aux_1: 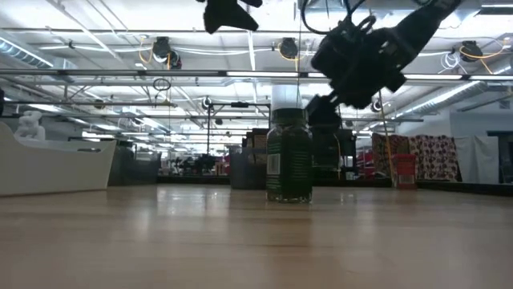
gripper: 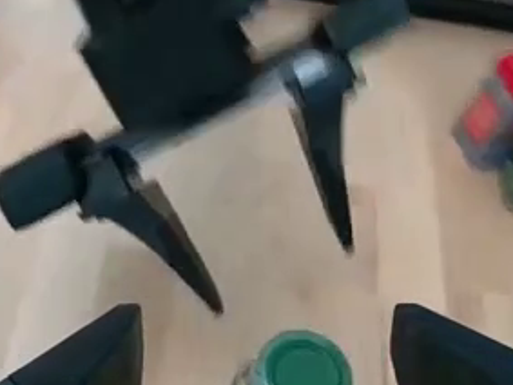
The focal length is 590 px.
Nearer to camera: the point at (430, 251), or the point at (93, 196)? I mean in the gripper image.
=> the point at (93, 196)
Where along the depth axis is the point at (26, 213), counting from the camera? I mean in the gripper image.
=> 23.8 centimetres
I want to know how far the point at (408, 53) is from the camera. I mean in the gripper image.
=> 54.8 centimetres
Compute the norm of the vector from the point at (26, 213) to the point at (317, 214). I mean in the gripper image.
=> 24.1 centimetres
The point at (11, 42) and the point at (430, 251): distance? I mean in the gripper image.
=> 37.0 centimetres
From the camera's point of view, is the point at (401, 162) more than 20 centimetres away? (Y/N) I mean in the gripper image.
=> Y
